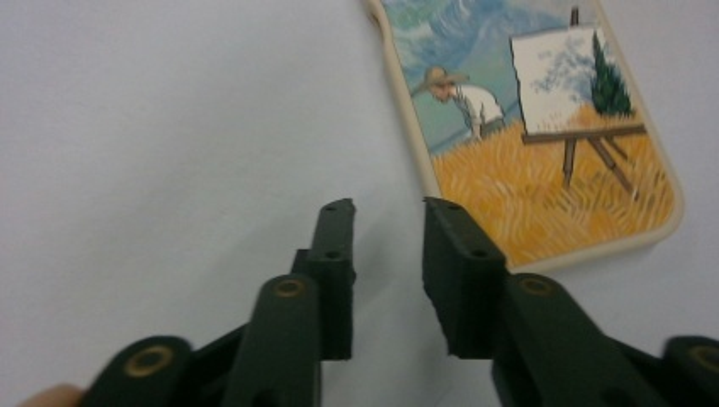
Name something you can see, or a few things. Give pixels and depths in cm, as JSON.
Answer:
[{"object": "case", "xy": [543, 144], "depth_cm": 12.1}]

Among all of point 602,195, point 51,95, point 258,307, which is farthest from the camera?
point 51,95

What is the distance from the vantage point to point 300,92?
0.14m

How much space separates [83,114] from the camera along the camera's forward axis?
0.453 ft

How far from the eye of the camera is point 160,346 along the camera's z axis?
60mm

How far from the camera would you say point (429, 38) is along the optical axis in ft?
0.43

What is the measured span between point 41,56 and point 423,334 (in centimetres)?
17.8

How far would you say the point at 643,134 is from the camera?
121 millimetres

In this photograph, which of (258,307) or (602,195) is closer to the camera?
(258,307)

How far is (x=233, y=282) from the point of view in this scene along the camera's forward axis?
0.12m

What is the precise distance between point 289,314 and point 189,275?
78 millimetres

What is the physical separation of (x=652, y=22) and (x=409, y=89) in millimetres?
103

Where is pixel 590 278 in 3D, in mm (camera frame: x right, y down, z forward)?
(78, 25, 124)

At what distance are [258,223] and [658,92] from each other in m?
0.16

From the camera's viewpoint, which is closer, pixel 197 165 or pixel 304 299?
pixel 304 299

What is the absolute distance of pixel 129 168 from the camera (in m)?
0.13

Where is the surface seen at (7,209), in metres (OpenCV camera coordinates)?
(-0.126, 0.002, 0.130)

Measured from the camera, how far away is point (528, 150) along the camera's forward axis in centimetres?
12.1
